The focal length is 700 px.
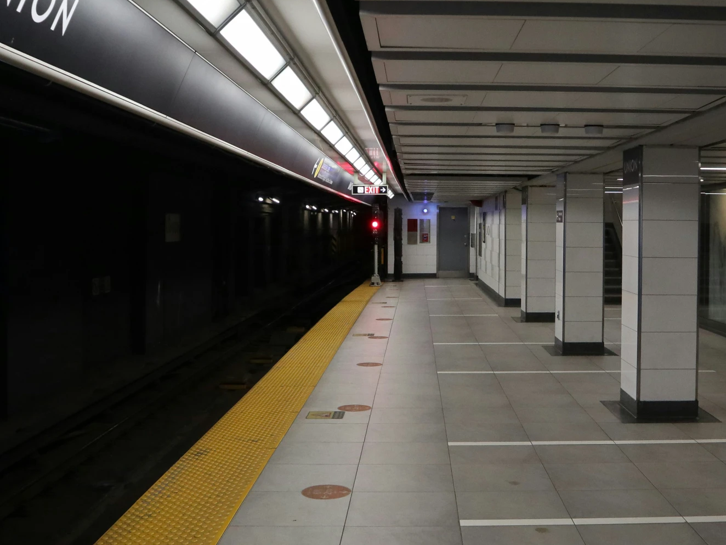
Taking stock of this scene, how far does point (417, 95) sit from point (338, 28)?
192cm

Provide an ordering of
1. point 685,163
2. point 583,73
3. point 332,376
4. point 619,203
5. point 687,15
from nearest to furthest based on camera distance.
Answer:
point 687,15
point 583,73
point 685,163
point 332,376
point 619,203

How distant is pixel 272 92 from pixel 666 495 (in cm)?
572

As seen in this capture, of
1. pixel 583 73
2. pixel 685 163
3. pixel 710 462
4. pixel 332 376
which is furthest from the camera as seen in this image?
pixel 332 376

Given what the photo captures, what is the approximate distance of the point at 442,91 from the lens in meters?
5.30

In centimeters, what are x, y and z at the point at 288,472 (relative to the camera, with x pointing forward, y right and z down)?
(607, -60, 166)

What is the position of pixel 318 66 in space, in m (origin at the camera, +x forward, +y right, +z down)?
(7.24, -0.44, -2.14)

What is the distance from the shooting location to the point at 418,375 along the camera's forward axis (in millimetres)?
9934

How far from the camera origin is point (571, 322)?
11.4 meters

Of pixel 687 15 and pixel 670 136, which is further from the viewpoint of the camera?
pixel 670 136

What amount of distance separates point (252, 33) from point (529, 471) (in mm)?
4242

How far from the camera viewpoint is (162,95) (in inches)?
237

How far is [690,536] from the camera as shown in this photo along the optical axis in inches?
183

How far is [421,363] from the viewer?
10.9 m

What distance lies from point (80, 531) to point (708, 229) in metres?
13.4

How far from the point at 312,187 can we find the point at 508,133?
49.1 ft

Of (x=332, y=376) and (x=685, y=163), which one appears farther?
(x=332, y=376)

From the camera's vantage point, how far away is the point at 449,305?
18655 millimetres

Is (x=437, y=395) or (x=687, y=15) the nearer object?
(x=687, y=15)

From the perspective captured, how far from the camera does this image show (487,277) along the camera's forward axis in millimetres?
22713

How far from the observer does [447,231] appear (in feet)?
109

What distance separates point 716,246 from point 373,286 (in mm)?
12960

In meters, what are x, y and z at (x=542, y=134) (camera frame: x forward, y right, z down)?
(7.26, 1.92, -1.47)
